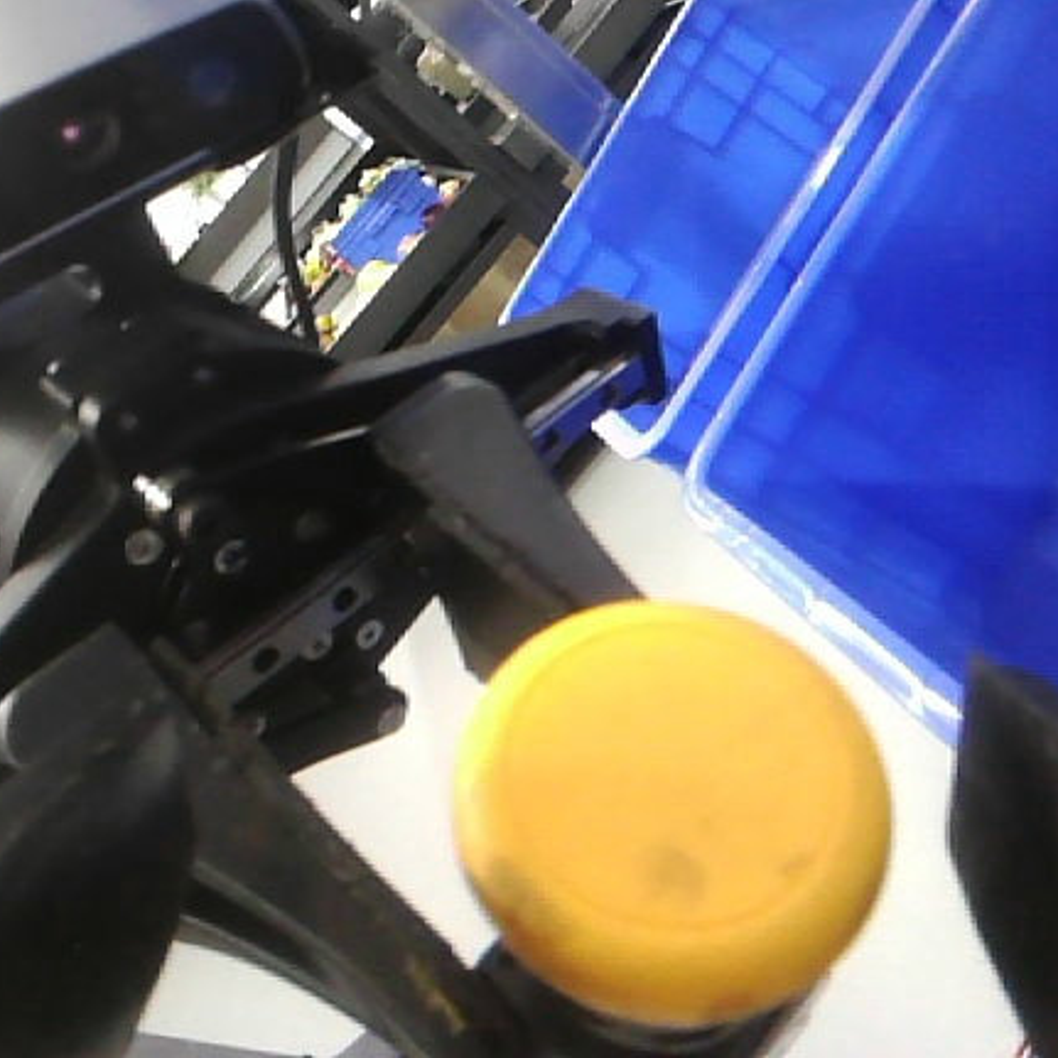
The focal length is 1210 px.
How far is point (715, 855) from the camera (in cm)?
10.0
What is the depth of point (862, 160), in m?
0.561
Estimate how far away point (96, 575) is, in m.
0.172
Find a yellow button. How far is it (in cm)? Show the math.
Location: (676, 806)
Endpoints: (474, 716), (867, 913)
Apparent size = √((867 − 474)² + (913 − 716)²) = 440 px
Actual size ≈ 3.7 cm
Distance from the camera = focal length × actual size ÷ apparent size = 1210 × 3.7 ÷ 440 = 10.2 cm
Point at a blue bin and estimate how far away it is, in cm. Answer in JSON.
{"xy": [953, 479], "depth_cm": 55.1}
